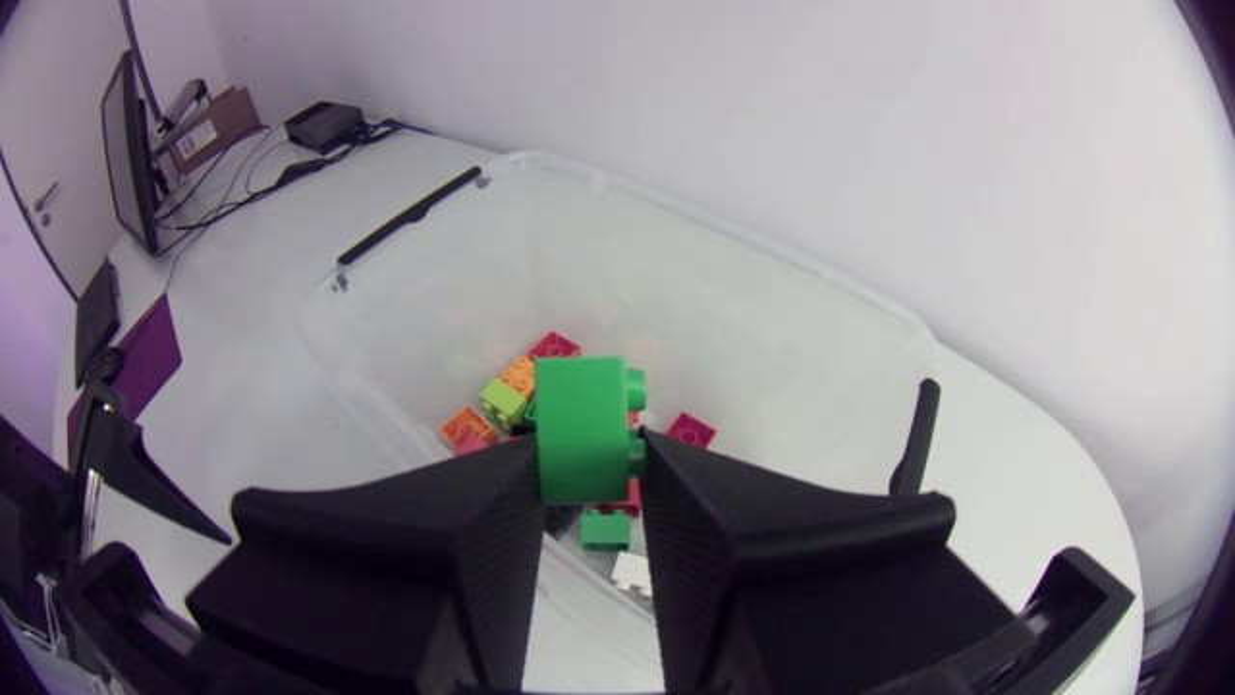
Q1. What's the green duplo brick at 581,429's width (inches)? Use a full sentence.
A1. To grasp the green duplo brick at 581,429, the gripper must open about 0.8 inches.

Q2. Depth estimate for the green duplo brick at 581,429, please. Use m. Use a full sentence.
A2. From where the picture was taken, the green duplo brick at 581,429 is about 0.092 metres away.

